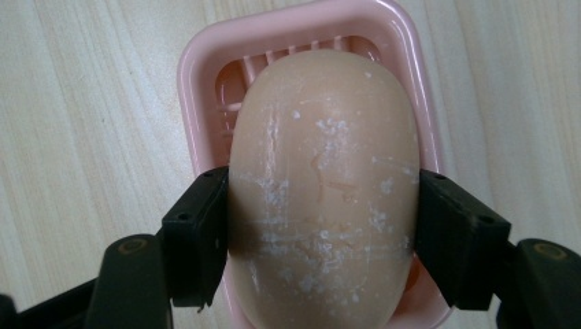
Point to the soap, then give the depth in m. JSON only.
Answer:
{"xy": [322, 185], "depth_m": 0.070}

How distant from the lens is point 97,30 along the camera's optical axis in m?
0.14

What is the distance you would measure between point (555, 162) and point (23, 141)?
0.25m

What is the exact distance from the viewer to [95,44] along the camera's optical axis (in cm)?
13.8

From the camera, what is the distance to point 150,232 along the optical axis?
14.1 centimetres

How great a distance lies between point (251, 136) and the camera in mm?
75

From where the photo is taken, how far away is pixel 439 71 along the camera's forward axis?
133 mm

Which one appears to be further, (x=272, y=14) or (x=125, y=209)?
(x=125, y=209)

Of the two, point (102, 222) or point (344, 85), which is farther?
point (102, 222)

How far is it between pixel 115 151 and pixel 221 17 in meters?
0.08

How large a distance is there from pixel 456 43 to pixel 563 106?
0.06 meters

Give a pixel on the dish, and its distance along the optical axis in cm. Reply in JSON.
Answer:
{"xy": [206, 82], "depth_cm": 10.6}

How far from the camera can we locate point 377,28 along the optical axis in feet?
0.34

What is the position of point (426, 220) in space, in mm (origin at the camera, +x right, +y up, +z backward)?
(37, -15, -80)

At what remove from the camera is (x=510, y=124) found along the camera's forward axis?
13.4cm

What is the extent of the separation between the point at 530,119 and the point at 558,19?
0.04 meters

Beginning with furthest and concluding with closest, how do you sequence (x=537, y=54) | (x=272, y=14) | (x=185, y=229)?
(x=537, y=54) → (x=272, y=14) → (x=185, y=229)

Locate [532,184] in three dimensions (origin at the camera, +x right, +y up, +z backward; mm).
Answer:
(111, -9, -135)

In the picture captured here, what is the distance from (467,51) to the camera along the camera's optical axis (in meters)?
0.13
